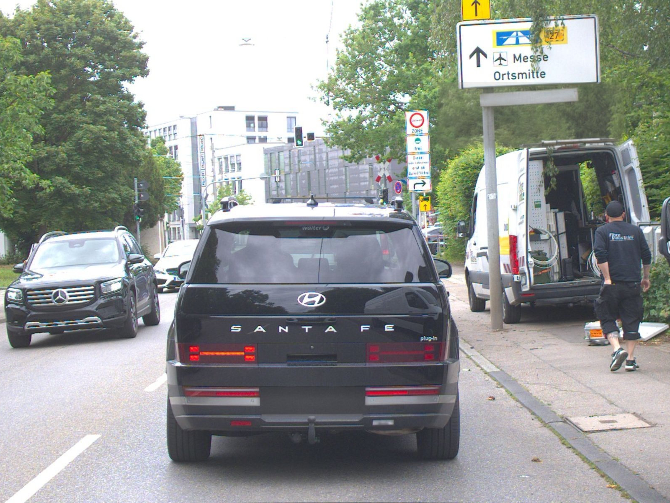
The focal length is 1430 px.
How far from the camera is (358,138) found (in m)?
61.4

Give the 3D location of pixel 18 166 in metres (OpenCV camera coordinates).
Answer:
(-7.67, -2.04, 34.79)

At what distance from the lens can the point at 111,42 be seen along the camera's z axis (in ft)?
185

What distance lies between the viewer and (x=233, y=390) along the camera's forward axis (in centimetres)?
836

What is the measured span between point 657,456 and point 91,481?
367cm

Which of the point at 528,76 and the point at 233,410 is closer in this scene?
the point at 233,410

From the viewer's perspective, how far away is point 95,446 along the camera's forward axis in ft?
33.4

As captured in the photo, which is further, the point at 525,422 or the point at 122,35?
the point at 122,35

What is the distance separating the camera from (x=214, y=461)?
355 inches

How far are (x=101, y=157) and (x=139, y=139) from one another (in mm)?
1803

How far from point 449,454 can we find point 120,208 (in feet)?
199

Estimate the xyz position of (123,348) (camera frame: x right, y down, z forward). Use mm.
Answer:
(-2828, 1291, 19205)

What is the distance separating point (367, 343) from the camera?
8410 millimetres

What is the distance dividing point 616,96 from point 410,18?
135ft

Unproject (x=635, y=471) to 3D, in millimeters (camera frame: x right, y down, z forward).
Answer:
(1875, 1358, 8929)

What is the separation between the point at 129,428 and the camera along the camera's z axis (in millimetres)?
11147

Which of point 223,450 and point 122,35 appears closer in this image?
point 223,450

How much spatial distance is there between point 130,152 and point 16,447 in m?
49.1

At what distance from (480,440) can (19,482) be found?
348 cm

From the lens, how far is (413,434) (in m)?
8.39

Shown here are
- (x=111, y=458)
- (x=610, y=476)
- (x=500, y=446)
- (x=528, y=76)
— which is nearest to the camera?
(x=610, y=476)

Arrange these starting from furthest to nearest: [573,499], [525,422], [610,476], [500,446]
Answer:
[525,422] > [500,446] > [610,476] > [573,499]

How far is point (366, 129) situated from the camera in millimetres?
61362
